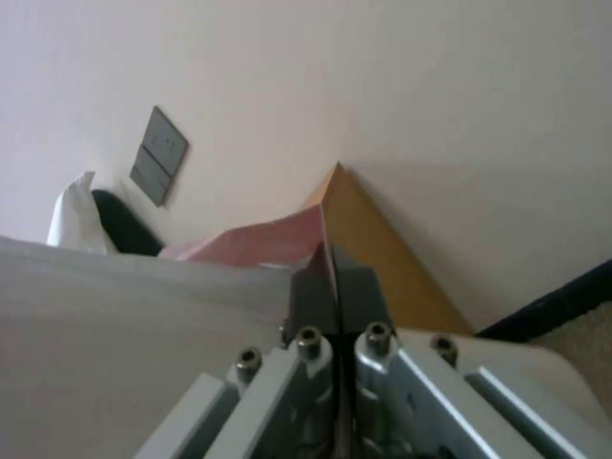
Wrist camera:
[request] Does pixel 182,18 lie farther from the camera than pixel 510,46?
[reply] yep
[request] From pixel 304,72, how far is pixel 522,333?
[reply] Somewhere around 541 mm.
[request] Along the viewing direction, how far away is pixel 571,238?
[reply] Its depth is about 496 mm.
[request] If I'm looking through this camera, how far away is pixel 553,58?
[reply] Depth: 411 mm.
